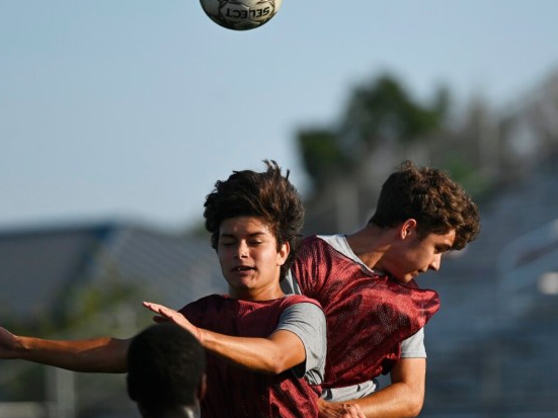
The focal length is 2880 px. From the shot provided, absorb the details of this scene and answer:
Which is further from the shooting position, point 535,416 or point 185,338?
point 535,416

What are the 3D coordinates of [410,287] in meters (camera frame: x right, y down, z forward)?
(0.56, 0.34, 12.33)

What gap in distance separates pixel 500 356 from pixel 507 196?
10331 mm

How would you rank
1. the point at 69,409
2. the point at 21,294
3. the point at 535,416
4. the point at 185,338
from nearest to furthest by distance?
the point at 185,338
the point at 535,416
the point at 69,409
the point at 21,294

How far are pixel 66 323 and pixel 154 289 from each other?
1.79m

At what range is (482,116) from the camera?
169ft

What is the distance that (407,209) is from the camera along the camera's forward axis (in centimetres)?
1211

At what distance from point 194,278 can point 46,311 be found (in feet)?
22.5

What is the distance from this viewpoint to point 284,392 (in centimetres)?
1027

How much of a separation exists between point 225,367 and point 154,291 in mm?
38096

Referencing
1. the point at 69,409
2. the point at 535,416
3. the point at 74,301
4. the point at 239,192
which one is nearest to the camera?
the point at 239,192

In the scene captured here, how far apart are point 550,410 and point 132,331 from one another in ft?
46.6

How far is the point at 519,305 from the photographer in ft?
134

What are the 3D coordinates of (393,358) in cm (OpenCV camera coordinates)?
(49, 64, 1227)

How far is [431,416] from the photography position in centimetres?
3469

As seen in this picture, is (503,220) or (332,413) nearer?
(332,413)

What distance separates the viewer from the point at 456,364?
4003cm

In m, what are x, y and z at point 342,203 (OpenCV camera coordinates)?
(1.12, -0.09, 50.65)

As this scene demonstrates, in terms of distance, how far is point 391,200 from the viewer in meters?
12.3

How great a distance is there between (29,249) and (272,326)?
59609mm

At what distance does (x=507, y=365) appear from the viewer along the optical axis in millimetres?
38994

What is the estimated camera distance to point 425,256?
39.8ft

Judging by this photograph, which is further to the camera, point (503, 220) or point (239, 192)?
point (503, 220)
